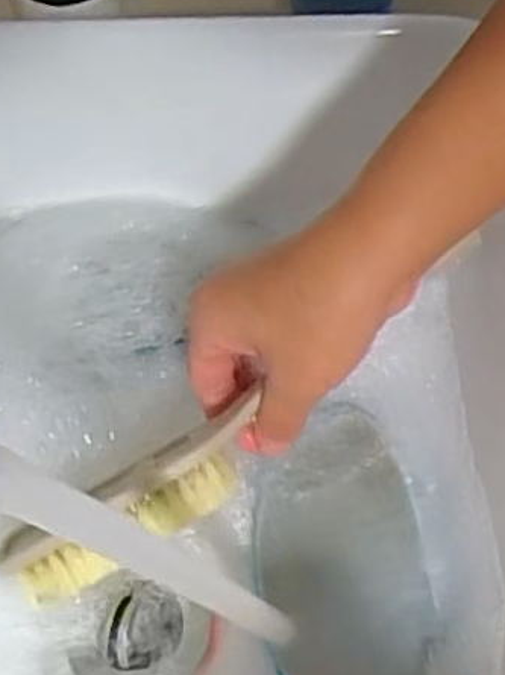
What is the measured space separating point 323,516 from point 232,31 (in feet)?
0.717

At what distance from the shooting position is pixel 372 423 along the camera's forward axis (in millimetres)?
387

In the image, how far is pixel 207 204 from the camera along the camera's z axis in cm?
43.0

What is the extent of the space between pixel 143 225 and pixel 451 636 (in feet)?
0.739

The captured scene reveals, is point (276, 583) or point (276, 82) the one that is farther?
point (276, 82)

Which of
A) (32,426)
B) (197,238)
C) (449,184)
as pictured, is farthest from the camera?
(197,238)

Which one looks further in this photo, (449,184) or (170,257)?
(170,257)

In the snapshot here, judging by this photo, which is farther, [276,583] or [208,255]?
[208,255]

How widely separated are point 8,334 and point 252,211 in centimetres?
12.9

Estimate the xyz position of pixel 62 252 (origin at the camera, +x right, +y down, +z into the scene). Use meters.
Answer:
(-0.088, -0.040, 0.409)

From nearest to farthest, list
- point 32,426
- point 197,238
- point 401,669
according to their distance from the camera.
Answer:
point 401,669
point 32,426
point 197,238

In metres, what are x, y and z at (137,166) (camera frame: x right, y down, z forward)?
(-0.056, -0.084, 0.423)

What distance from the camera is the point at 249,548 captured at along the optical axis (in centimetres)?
37.5

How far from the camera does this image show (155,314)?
40.3cm

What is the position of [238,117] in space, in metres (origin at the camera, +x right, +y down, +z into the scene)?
(-0.006, -0.105, 0.408)

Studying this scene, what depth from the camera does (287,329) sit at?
0.314 metres

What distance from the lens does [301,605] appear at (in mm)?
357

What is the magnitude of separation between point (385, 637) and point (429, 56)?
0.254m

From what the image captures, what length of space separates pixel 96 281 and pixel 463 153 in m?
0.184

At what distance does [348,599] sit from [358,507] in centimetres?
3.8

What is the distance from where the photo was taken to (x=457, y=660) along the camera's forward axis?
0.337m

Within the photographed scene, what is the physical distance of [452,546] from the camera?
361 mm

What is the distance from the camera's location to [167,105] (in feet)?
1.332
